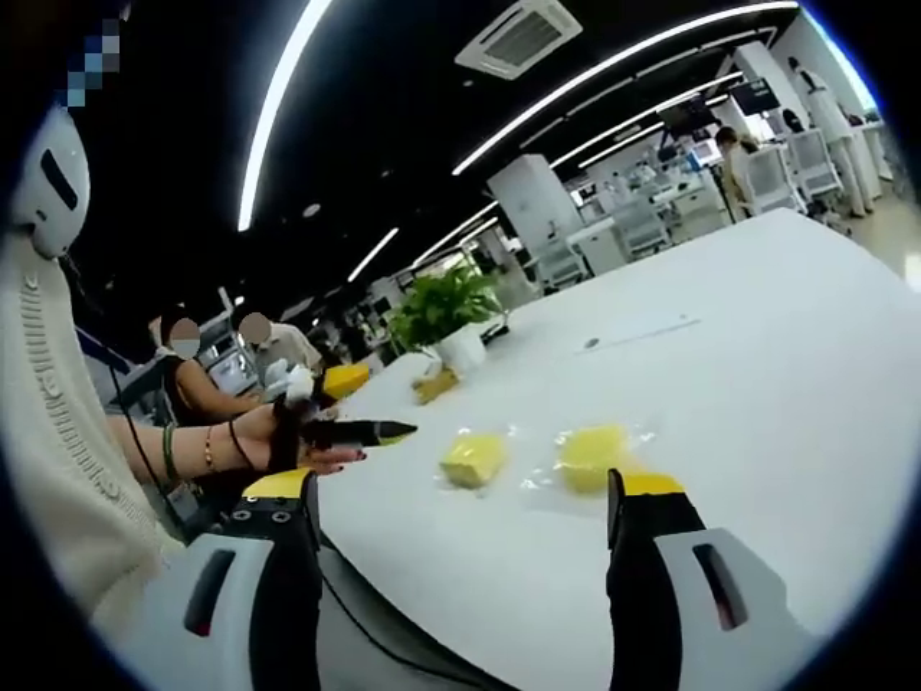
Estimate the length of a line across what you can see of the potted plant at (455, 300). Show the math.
Actual size ≈ 27.9 cm
Edge pixels: (433, 347), (471, 268)
Apparent size = sqrt((471 - 433)^2 + (347 - 268)^2) = 88 px
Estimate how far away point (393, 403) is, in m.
1.097
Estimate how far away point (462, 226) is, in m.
5.554
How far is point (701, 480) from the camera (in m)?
0.197
